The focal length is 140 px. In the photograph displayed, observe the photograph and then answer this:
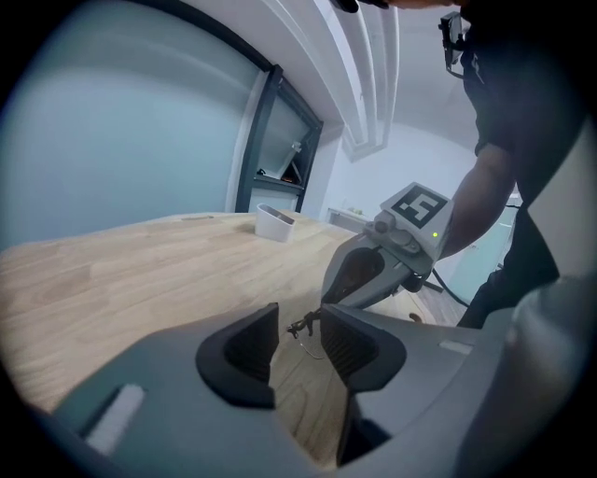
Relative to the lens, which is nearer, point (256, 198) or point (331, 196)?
point (256, 198)

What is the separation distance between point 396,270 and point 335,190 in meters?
2.126

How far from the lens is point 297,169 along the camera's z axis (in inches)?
68.75

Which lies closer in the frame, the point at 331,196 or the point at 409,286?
the point at 409,286

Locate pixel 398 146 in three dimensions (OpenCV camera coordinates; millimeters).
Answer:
(1835, -1666, 1987)

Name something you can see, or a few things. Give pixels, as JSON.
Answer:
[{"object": "glasses", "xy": [301, 328]}]

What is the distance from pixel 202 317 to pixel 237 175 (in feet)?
3.320

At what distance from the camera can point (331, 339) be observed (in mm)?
83

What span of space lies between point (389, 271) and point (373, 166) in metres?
2.844

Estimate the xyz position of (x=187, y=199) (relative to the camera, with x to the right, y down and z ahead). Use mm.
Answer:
(-667, -227, 706)

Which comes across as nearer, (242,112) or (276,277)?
(276,277)

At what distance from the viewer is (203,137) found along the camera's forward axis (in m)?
0.623

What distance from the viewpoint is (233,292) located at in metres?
0.197

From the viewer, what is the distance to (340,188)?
7.787ft

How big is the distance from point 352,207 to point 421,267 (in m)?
2.720

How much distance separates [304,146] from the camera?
1622 mm

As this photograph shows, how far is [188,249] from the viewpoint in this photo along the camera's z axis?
0.848 ft

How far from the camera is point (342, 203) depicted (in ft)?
8.767
